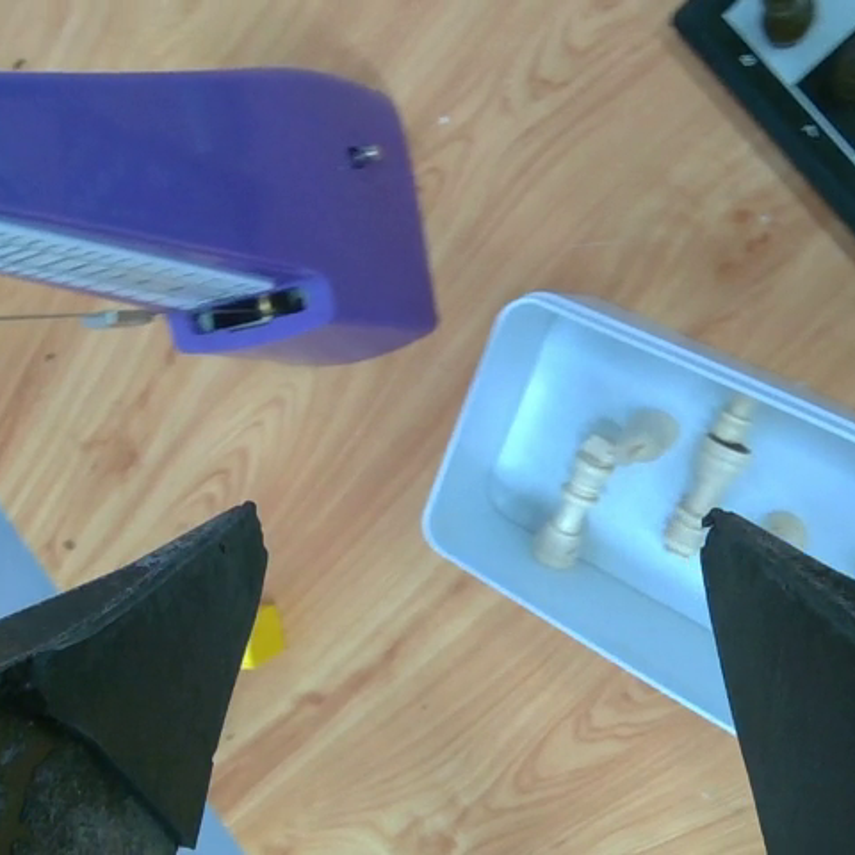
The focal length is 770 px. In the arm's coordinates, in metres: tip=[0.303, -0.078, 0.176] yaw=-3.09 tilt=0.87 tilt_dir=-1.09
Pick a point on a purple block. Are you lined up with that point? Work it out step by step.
Purple block: pixel (114, 196)
Going straight down, the gripper lands at: (662, 438)
Offset right in the picture ≈ -0.121 m
Offset up in the picture ≈ 0.073 m
Picture right, in the arm's axes = (cos(yaw), sin(yaw)) = (cos(-3.09), sin(-3.09)) = (-0.999, -0.052)
Picture up, in the arm's axes = (-sin(yaw), cos(yaw)) = (0.052, -0.999)
Move = offset right × picture right + offset up × picture up = -0.121 × (-0.999, -0.052) + 0.073 × (0.052, -0.999) = (0.125, -0.067) m
New position = tip + move = (0.303, -0.078) + (0.125, -0.067) = (0.428, -0.145) m
Distance to move = √(0.125² + (-0.067)²) = 0.142 m
Lined up (within 0.02 m)? 0.142 ≥ 0.02, so no
